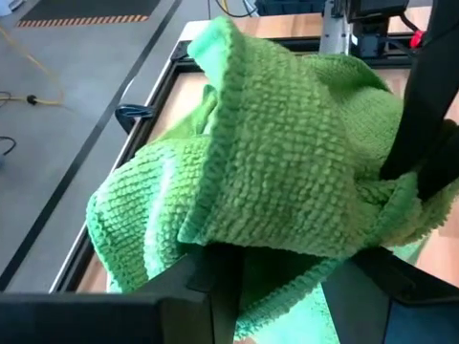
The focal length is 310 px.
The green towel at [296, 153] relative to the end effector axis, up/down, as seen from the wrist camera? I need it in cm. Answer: 3.8 up
